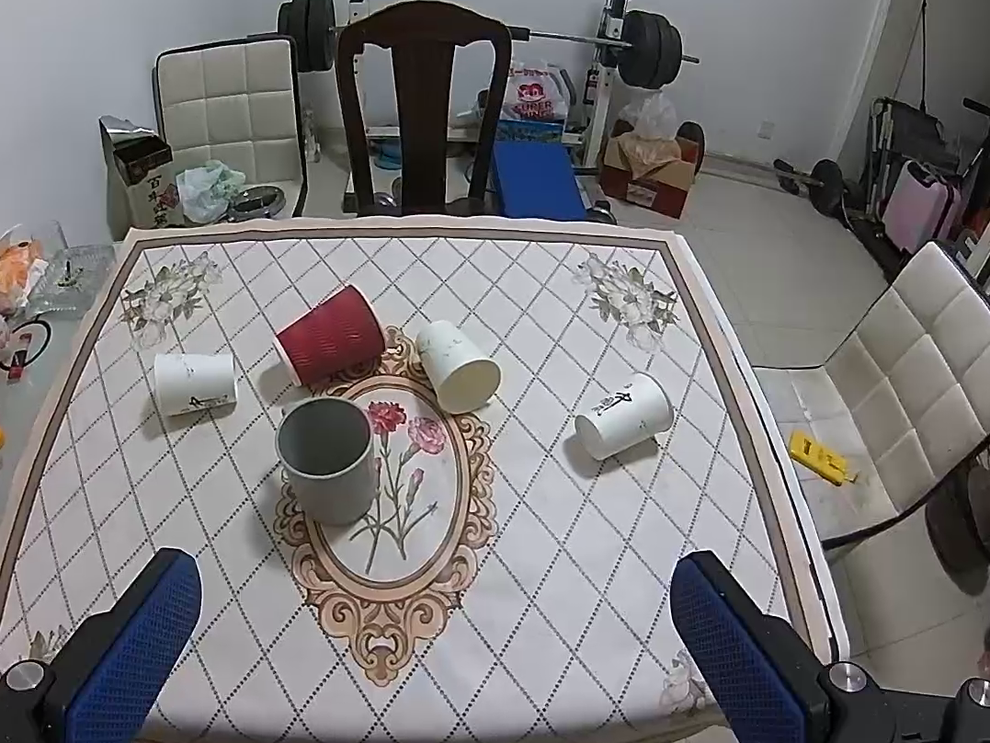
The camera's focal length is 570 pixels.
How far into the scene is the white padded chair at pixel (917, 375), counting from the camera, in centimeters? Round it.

About 81 centimeters.

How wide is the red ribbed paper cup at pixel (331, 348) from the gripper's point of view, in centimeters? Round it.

About 10 centimeters.

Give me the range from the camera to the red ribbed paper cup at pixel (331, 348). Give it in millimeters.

About 603 millimeters.

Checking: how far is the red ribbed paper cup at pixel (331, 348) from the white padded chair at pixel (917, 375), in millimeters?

About 1082 millimeters.

